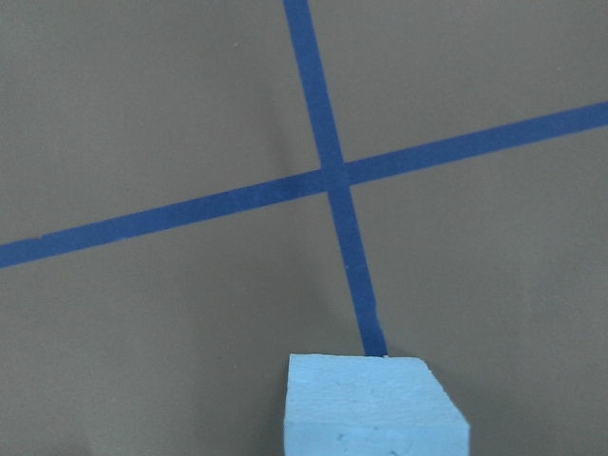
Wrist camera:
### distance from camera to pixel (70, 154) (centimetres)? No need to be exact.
19 centimetres from the camera.

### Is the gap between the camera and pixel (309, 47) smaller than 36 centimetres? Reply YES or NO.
YES

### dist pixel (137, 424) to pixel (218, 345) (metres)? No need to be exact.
~0.05 metres

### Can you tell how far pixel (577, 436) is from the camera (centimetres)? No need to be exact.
20 centimetres, roughly.

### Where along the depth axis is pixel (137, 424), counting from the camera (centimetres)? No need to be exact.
It's roughly 20 centimetres from the lens.

